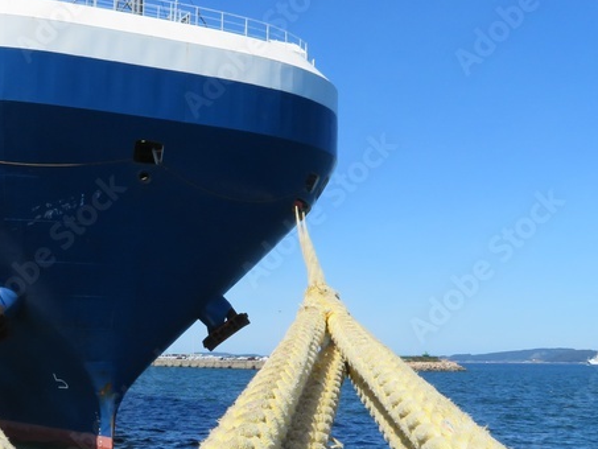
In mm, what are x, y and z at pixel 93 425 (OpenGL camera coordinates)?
(-2928, -2870, -10695)

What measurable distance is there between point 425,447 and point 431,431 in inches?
5.2

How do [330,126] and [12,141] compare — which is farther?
[330,126]

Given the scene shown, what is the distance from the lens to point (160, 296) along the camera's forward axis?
34.5 ft

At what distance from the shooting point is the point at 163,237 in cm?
995

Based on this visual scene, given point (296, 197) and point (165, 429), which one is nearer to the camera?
point (296, 197)

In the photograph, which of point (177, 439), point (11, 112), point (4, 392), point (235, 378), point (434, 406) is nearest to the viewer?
point (434, 406)

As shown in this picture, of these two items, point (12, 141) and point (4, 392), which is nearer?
point (12, 141)

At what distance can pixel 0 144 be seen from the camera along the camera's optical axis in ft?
28.7

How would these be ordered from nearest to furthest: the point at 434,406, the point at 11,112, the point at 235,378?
the point at 434,406 → the point at 11,112 → the point at 235,378

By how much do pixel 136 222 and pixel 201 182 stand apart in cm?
94

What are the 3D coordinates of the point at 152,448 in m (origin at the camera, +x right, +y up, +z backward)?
(-2.68, -4.12, -13.90)

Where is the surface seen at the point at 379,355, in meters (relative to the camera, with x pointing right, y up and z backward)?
(0.52, -0.88, -5.28)

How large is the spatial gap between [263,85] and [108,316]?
3580 mm

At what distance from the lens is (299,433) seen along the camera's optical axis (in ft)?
15.8

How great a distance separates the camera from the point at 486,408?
31325 mm

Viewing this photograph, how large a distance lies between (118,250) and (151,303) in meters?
1.06

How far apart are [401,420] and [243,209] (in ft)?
21.7

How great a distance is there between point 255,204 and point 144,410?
16.0 m

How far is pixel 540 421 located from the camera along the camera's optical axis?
25.0 m

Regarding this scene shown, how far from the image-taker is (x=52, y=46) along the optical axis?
8.72 metres

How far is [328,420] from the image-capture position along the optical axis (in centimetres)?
536

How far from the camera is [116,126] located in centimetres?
899
